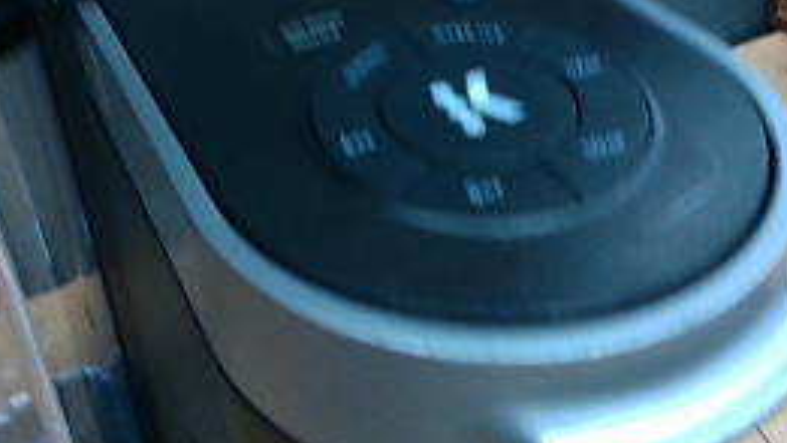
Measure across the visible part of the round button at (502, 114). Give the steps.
Real span ~ 3.7 cm
Edge pixels: (381, 114), (574, 114)
Apparent span = 574 - 381 = 193 px
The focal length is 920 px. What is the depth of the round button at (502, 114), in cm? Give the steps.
Distance from the camera = focal length * real span / apparent span = 920 * 3.7 / 193 = 17.6 cm
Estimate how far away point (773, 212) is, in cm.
15.6
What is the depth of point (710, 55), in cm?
19.5
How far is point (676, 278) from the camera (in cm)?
14.4
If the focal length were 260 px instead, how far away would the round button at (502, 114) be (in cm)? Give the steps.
Distance from the camera = focal length * real span / apparent span = 260 * 3.7 / 193 = 5.0 cm
